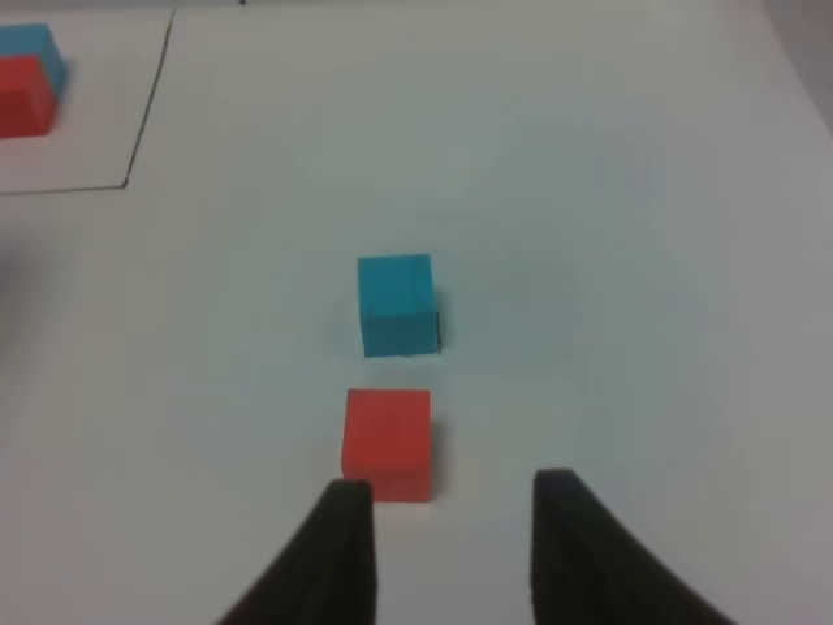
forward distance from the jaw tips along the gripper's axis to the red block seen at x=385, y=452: 21.3 cm
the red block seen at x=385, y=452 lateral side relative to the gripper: left
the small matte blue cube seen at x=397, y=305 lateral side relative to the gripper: left
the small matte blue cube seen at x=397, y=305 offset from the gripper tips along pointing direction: 28.6 cm
